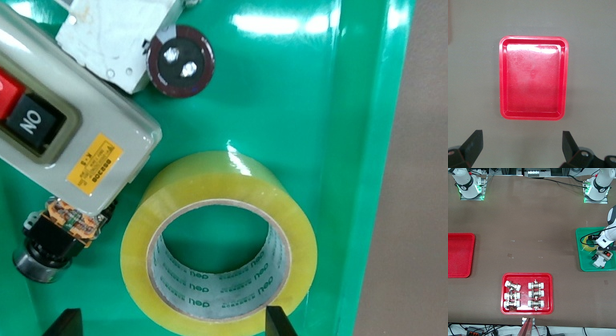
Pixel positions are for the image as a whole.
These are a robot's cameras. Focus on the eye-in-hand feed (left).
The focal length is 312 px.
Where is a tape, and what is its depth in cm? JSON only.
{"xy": [216, 244], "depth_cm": 22.6}
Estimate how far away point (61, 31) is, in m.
0.145
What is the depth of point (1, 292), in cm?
21.3
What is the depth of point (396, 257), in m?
0.233
